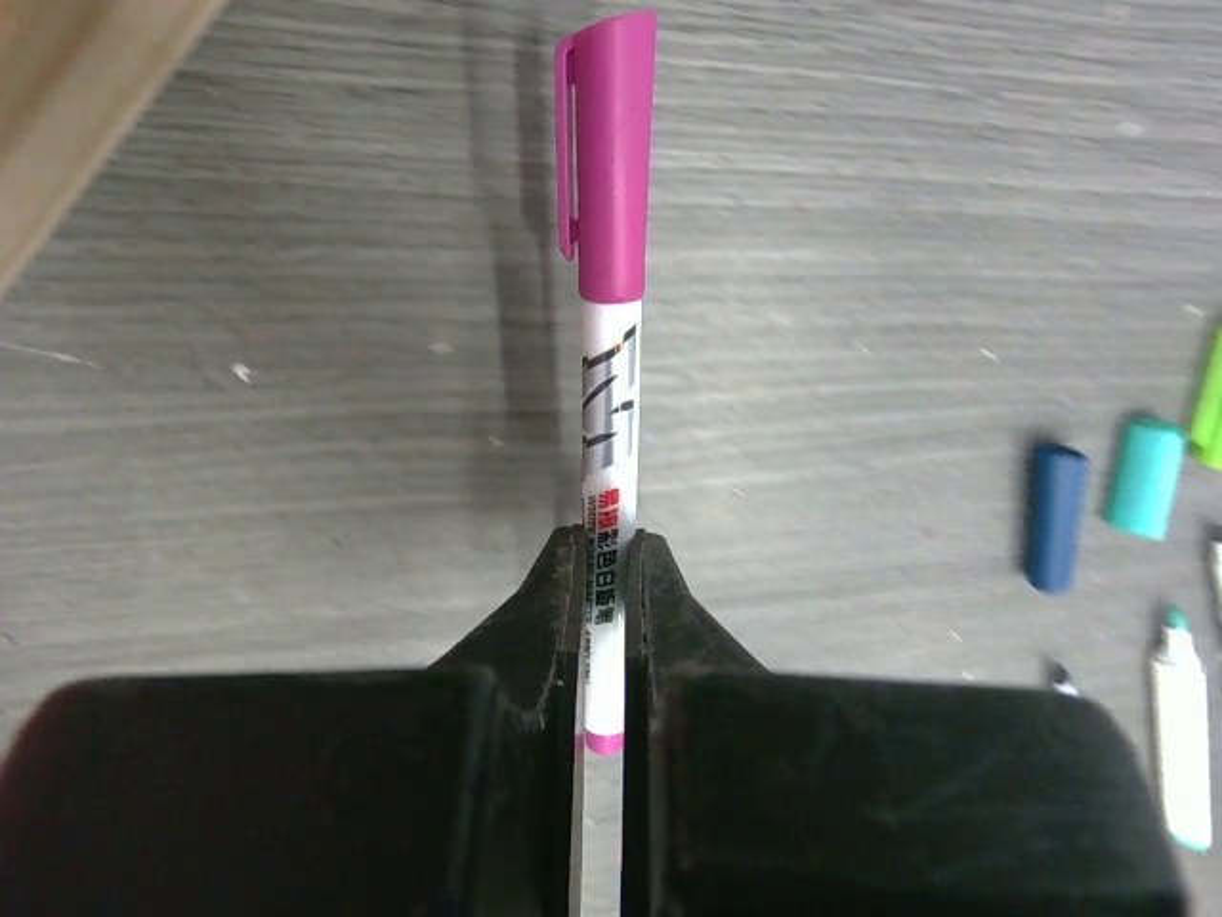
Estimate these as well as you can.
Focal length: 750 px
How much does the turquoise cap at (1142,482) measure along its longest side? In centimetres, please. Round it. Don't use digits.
three centimetres
